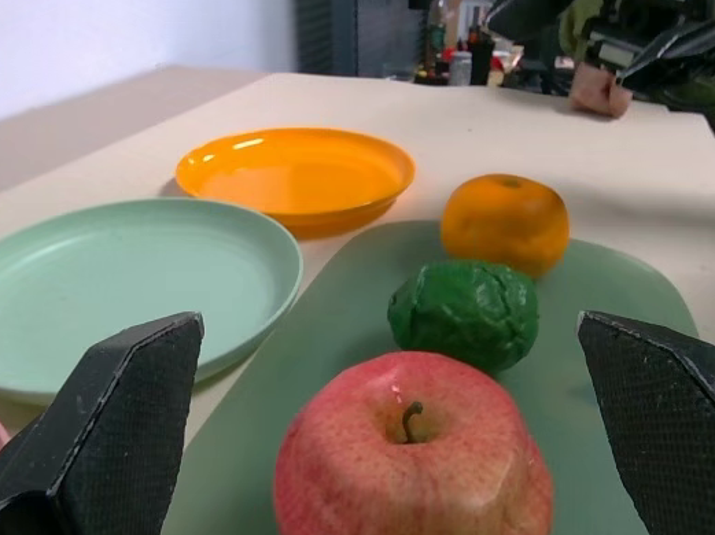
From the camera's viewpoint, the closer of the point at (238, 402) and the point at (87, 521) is the point at (87, 521).
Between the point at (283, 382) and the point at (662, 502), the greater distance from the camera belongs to the point at (283, 382).
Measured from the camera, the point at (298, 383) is 0.248 m away.
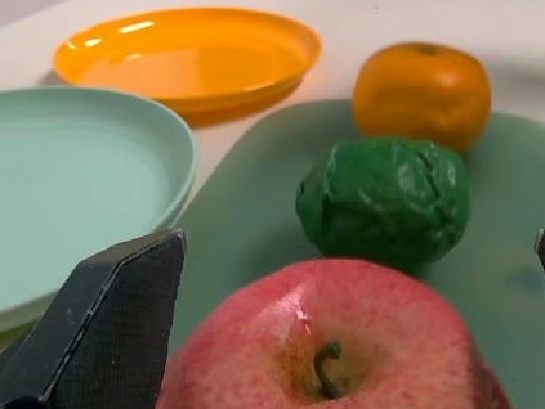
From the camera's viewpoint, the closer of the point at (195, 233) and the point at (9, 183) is the point at (195, 233).
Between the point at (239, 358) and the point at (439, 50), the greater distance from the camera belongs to the point at (439, 50).
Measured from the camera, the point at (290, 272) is 0.124 m away.
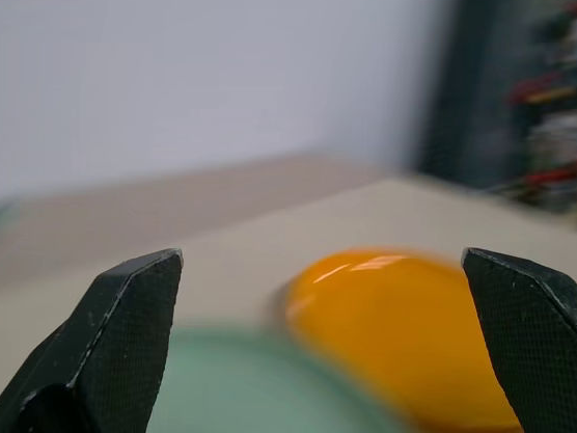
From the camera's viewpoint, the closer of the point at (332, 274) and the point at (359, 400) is the point at (359, 400).
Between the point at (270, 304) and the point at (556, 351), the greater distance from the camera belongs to the point at (270, 304).
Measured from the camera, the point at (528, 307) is 0.075 m away.
